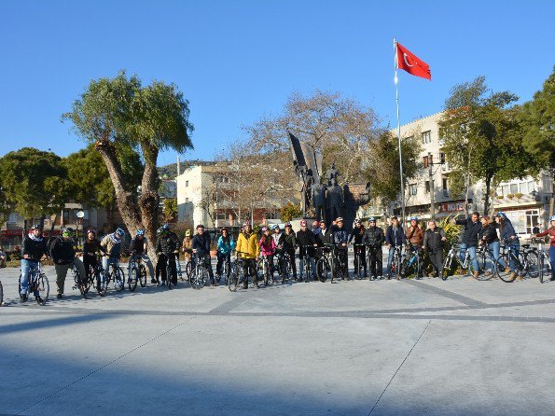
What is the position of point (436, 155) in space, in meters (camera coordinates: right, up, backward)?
(17.07, 5.68, -57.37)

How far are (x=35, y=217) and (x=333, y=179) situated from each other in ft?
135

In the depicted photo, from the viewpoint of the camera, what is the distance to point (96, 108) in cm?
2095

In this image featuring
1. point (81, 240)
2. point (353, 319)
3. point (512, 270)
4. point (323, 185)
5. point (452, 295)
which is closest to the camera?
point (353, 319)

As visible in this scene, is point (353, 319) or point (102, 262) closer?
point (353, 319)

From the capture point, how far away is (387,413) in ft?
15.4

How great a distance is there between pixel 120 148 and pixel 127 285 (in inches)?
324

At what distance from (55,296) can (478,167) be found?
37.9m

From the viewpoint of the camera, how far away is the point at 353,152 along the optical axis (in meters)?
40.2

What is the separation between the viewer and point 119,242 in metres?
14.3

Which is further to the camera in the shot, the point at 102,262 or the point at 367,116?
the point at 367,116

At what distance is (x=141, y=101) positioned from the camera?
69.6ft

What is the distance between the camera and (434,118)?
57.3m

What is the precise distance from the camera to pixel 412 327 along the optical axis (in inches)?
322

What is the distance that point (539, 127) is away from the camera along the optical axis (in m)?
37.9

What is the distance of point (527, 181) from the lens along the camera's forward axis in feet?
176

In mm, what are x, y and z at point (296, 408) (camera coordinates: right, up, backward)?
(170, -1828, -4878)

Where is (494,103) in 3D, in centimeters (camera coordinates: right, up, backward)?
(2088, 1008, -5115)

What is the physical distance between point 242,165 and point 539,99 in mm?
24175

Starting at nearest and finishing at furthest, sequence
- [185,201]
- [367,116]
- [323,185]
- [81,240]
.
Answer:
[323,185], [367,116], [81,240], [185,201]

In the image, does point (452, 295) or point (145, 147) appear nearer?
point (452, 295)

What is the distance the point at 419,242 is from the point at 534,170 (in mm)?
31447

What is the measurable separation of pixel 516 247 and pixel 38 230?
11824mm
